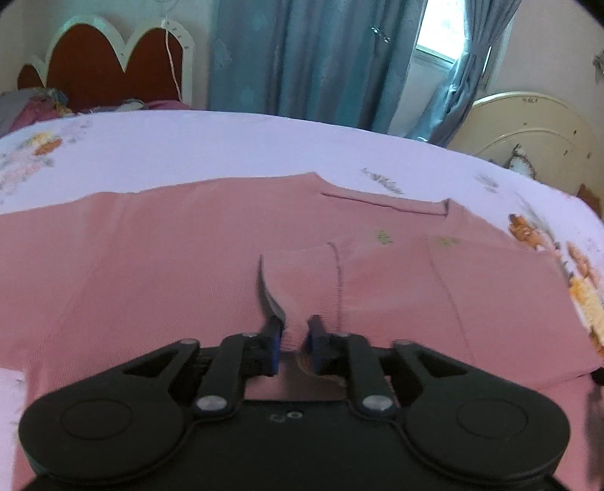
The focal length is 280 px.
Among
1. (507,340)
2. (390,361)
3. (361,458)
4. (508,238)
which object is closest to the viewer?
(361,458)

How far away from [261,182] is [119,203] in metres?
0.14

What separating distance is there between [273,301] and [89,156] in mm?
335

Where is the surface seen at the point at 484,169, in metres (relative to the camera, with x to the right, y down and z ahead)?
(0.352, -0.163, 0.424)

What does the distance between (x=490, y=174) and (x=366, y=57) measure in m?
0.85

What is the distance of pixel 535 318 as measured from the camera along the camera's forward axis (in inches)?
7.72

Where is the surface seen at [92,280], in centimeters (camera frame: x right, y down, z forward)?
(-14.0, 1.6, 15.6)

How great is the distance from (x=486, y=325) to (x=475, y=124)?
1380 millimetres

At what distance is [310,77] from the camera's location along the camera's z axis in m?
1.04

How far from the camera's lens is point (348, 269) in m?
0.20

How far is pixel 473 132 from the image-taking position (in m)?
1.12

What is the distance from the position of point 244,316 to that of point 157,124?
36.6cm

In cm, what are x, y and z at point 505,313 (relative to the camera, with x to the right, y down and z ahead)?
(18.5, 5.0, 19.5)

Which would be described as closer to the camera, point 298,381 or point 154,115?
point 298,381

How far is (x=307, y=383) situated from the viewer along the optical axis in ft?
0.45

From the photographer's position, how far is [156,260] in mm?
181

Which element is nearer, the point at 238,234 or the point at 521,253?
the point at 238,234

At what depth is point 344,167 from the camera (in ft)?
1.09

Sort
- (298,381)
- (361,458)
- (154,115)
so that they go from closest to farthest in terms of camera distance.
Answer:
(361,458) → (298,381) → (154,115)

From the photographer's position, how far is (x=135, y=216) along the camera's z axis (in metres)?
0.21

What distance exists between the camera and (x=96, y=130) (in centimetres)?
34.6

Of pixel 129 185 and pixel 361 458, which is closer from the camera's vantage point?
pixel 361 458

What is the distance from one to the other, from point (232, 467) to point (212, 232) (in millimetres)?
187
